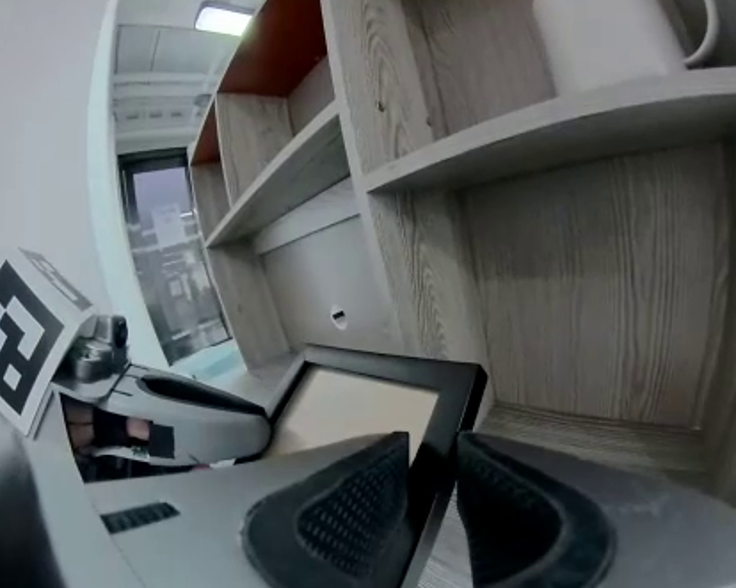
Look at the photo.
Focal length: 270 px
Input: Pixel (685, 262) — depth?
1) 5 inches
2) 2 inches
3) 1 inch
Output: 1)
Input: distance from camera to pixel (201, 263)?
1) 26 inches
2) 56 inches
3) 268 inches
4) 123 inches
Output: 4)
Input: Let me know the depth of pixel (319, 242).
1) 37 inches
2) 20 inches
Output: 2)
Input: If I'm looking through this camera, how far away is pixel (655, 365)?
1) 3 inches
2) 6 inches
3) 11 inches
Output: 2)
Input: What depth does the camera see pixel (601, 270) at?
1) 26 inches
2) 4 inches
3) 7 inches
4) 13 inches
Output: 3)
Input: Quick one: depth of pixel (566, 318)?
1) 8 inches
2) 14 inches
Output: 1)
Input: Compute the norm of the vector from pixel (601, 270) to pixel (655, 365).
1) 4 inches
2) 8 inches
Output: 1)
